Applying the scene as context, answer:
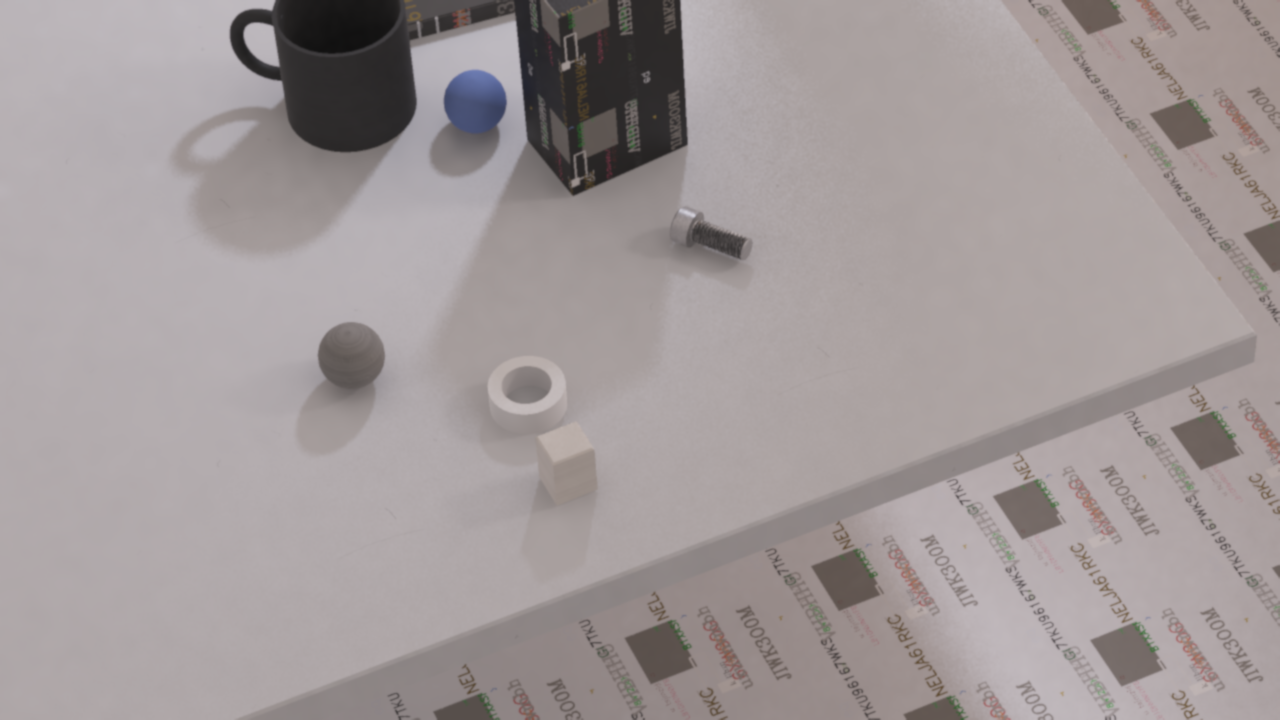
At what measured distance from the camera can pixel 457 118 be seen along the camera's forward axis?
2.61m

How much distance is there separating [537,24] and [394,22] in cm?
16.0

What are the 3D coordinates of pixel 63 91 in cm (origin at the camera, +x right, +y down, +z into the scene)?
(-39.6, -18.5, 267.6)

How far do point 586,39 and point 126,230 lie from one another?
1.122ft

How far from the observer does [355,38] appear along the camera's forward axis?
8.736 feet

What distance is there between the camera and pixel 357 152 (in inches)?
103.28

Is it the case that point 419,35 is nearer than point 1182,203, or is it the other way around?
point 419,35

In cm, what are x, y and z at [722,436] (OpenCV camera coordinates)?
(5.2, 4.8, 244.1)

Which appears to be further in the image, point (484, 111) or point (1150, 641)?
point (1150, 641)

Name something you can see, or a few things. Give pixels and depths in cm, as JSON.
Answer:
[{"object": "ball", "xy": [475, 101], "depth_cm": 259.9}, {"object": "mug", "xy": [338, 68], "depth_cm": 256.5}]

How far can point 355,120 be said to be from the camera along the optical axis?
2.60m

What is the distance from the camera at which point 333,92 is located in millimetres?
2582

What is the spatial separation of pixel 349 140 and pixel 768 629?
743mm

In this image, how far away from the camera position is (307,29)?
8.669 feet

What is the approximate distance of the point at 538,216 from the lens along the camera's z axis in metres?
2.58

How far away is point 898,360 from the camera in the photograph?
247.7 cm

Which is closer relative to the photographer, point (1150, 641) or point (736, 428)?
point (736, 428)

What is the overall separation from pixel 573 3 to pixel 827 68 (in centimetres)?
25.1
